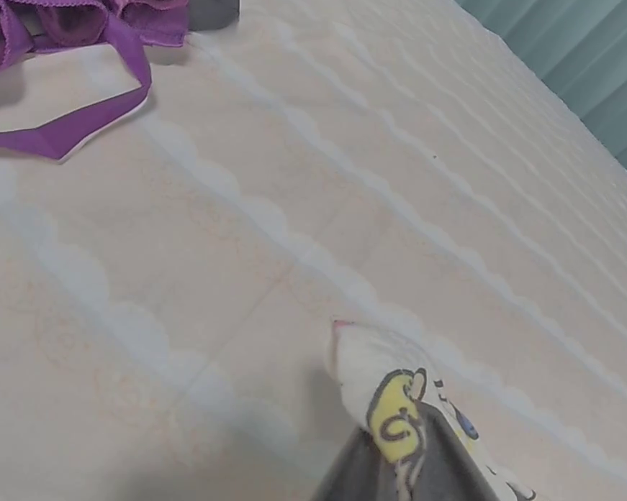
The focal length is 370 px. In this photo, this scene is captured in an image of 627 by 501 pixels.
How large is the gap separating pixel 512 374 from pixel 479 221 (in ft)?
0.39

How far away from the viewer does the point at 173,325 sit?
13.7 centimetres

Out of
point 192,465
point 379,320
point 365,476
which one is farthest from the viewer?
point 379,320

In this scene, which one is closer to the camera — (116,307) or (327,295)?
(116,307)

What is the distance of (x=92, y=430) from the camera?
0.11 metres

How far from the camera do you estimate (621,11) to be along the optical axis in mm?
746

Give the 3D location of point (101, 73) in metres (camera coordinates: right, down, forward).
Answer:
(-0.114, -0.087, 0.174)

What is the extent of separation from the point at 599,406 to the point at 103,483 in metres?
0.29

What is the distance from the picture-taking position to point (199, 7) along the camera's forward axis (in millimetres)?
213

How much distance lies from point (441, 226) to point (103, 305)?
0.641 feet

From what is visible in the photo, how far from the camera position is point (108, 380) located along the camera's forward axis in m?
0.12

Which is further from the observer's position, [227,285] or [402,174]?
[402,174]

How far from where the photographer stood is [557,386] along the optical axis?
20.3cm

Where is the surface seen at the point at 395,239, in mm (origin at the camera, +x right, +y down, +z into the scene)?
(46, -6, 211)

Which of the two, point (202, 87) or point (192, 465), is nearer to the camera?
point (192, 465)

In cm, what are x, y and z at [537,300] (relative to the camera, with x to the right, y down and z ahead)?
(16.2, 4.0, 24.3)

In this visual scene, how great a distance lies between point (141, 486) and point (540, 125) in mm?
659

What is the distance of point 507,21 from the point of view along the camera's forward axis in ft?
3.11

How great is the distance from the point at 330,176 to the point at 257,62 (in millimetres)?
104

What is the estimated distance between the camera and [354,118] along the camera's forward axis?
259 mm

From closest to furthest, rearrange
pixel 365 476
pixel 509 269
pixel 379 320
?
pixel 365 476, pixel 379 320, pixel 509 269

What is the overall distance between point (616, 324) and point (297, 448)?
13.12 inches

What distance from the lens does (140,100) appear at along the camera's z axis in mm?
177
